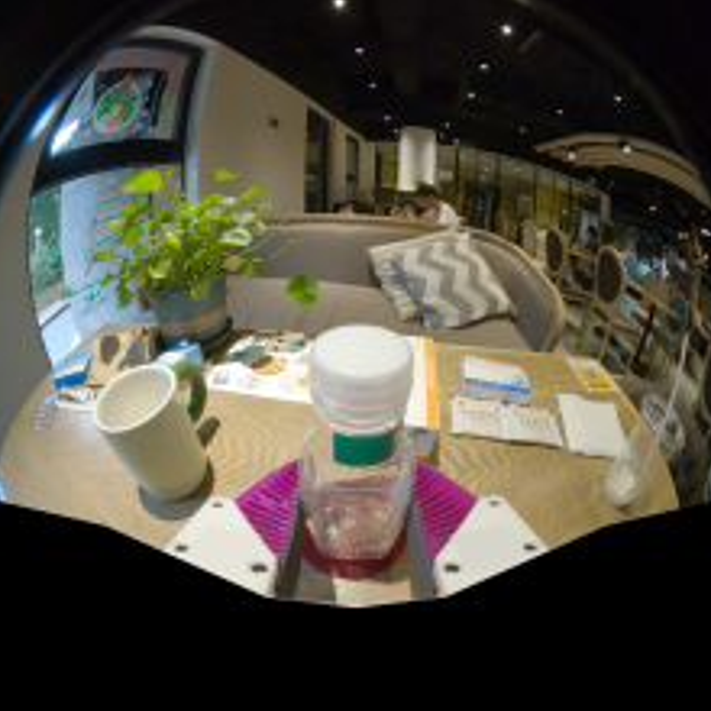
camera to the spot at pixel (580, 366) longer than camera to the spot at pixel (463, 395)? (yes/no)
yes

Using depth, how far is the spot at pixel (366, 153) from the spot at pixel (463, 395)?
614.5cm

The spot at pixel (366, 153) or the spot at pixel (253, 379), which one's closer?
the spot at pixel (253, 379)

